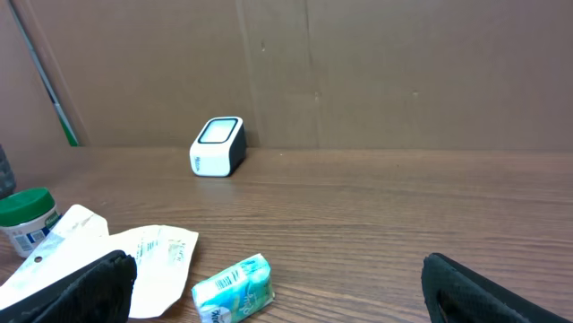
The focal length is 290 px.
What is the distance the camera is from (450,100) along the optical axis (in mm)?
526

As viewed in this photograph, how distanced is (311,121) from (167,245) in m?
0.398

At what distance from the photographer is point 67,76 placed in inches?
33.37

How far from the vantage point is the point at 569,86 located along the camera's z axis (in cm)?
46.0

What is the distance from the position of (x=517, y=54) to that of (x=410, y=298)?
43.5 centimetres

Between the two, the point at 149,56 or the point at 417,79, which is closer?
the point at 417,79

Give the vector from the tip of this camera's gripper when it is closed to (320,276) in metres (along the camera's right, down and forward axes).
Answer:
(0.041, 0.096, 0.232)

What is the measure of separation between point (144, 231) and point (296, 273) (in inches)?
7.45

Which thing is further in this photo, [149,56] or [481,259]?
[149,56]

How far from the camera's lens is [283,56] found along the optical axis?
59.4cm

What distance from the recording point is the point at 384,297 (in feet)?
0.960

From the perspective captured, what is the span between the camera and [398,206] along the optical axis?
42.4 cm

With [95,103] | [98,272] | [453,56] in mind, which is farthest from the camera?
[95,103]

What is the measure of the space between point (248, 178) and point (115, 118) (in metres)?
0.535

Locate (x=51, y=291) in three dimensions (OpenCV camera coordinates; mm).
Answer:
(-53, 30, 66)

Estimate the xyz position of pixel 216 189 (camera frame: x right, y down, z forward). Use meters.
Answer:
(-0.126, 0.055, 0.542)

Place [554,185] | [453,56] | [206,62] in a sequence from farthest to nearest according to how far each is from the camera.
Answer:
[206,62]
[453,56]
[554,185]

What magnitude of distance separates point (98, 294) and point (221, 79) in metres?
0.638

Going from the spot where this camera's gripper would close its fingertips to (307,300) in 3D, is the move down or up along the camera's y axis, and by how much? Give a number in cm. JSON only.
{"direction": "down", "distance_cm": 11.1}

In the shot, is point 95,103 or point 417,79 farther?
point 95,103

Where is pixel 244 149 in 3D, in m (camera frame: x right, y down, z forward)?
(-0.087, -0.024, 0.648)

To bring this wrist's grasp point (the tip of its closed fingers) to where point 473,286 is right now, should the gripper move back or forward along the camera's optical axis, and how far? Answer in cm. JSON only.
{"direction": "back", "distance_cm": 2.5}

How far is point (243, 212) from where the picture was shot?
464 millimetres

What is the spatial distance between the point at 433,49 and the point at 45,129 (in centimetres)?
115.8

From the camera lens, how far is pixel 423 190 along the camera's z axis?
1.480 ft

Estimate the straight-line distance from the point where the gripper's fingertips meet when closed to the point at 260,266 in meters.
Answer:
0.204

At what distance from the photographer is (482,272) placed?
30.3 centimetres
